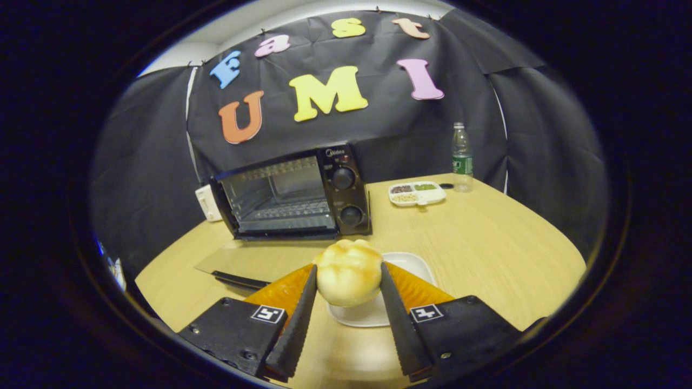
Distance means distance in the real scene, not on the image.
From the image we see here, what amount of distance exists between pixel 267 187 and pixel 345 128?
0.45 meters

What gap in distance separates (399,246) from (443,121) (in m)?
0.70

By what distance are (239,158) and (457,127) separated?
100.9cm

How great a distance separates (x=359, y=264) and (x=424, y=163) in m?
0.73

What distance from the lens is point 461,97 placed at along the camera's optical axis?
55.7 centimetres

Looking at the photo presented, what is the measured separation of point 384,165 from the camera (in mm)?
749

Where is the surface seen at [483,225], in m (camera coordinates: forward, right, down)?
(0.273, 0.282, 0.065)

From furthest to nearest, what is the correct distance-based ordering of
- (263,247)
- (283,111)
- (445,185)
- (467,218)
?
(283,111) > (445,185) > (263,247) > (467,218)

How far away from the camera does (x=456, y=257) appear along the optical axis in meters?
0.22

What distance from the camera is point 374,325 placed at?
0.461ft

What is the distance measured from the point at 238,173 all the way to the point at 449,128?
83.6 cm

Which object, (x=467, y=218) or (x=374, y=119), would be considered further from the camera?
(x=374, y=119)

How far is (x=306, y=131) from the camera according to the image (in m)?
0.74

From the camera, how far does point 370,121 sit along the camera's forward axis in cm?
68.8

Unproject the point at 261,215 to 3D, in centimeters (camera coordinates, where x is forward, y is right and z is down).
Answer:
(42.1, -23.3, 5.5)

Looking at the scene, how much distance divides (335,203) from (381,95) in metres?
0.65

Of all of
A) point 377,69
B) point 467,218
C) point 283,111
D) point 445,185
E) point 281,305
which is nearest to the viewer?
point 281,305

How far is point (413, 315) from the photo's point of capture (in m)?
0.06

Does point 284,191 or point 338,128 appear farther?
point 338,128

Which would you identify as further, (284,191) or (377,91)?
(377,91)

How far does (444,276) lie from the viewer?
198mm

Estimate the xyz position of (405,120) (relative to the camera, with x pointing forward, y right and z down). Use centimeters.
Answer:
(66.2, 25.4, -38.8)

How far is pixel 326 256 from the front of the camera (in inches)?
5.47
